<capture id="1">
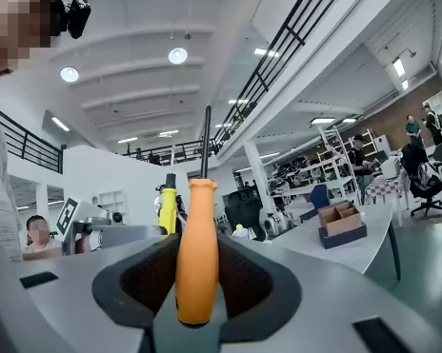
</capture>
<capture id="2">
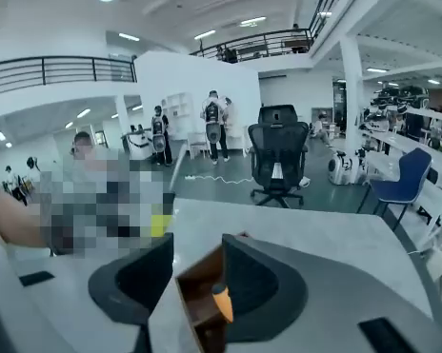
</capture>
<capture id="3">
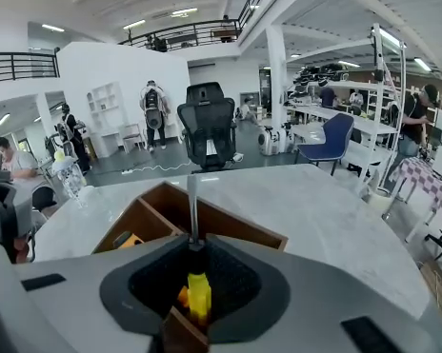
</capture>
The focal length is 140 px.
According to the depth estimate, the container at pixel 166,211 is 0.25 meters from the camera.
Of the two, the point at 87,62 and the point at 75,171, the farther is the point at 87,62.
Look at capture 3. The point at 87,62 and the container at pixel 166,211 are 4.87 meters apart.
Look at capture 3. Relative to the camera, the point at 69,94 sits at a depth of 2.34 meters.
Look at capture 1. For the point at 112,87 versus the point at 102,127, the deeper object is the point at 102,127.
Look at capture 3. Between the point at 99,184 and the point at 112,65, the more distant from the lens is the point at 112,65.
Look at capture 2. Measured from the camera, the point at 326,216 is 0.53 meters away.
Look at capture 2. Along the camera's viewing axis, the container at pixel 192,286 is 0.28 meters out.
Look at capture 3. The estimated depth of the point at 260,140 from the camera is 2.41 meters.
